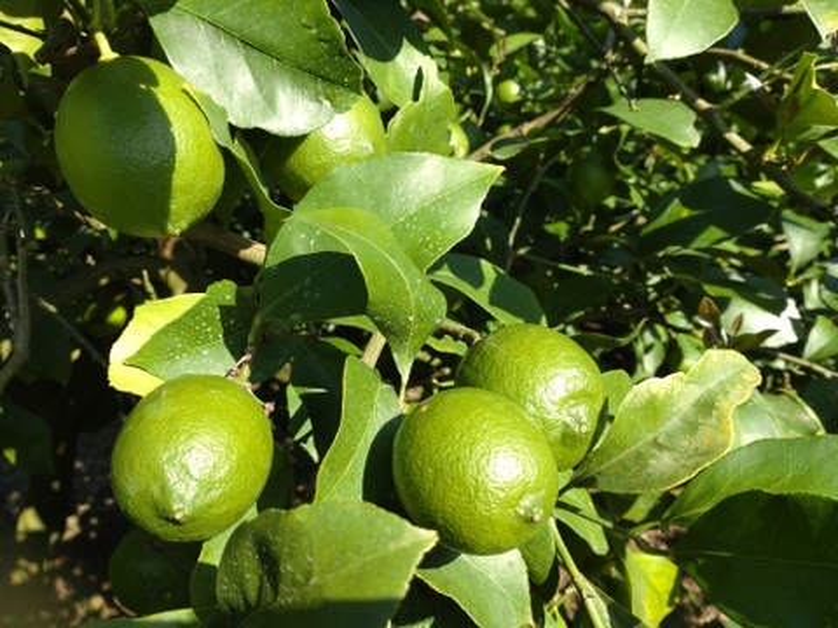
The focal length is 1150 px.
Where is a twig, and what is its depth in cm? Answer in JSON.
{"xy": [542, 119], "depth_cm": 64.9}
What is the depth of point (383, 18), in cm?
49.9
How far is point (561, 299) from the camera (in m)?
0.628
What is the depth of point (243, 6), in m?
0.410
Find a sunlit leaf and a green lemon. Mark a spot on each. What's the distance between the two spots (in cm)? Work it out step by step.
Sunlit leaf: pixel (671, 426), depth ≈ 40.8 cm
Green lemon: pixel (137, 147), depth ≈ 39.7 cm
Gap in the image plane ≈ 21.0 cm
Depth gap = 40.8 − 39.7 = 1.1 cm
Distance = √(gap in the image plane² + depth gap²) = √(21.0² + 1.1²) = 21.0 cm
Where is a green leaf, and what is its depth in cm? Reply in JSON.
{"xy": [411, 197], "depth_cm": 42.5}
